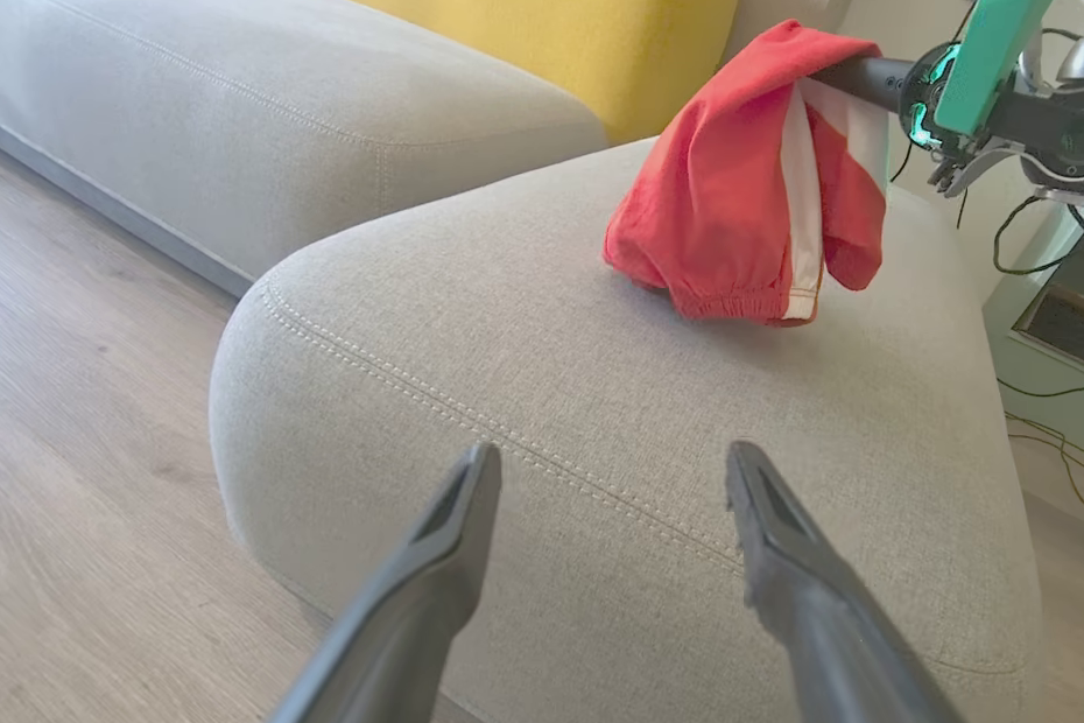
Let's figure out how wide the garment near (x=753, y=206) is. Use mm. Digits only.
141

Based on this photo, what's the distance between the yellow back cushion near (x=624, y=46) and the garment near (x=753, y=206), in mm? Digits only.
795

